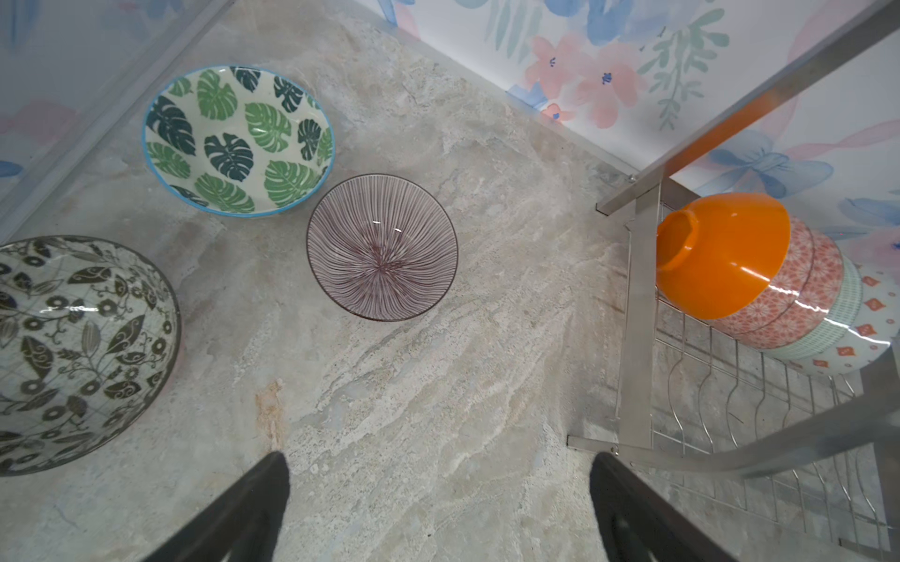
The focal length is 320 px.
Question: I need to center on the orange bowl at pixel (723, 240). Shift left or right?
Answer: right

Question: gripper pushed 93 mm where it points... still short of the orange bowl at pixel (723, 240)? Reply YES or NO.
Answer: YES

